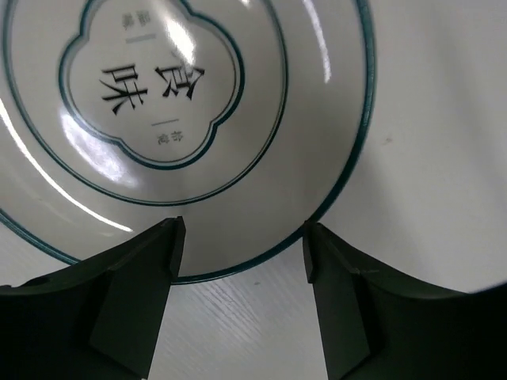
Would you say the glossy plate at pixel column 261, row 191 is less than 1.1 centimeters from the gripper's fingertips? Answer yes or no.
no
